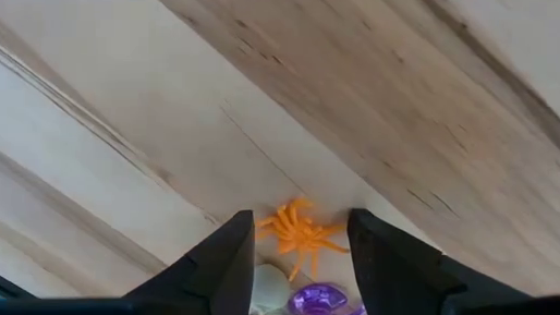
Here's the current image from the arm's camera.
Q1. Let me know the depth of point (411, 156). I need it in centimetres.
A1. 8.5 centimeters

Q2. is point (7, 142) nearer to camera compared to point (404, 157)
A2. no

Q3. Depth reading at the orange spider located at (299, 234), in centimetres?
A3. 10.5 centimeters

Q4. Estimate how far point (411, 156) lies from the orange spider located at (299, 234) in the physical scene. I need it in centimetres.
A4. 4.0 centimeters

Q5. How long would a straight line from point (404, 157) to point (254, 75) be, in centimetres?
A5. 4.1 centimeters

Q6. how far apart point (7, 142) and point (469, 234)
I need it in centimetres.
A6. 13.9 centimeters

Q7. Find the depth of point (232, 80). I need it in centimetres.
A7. 8.2 centimeters

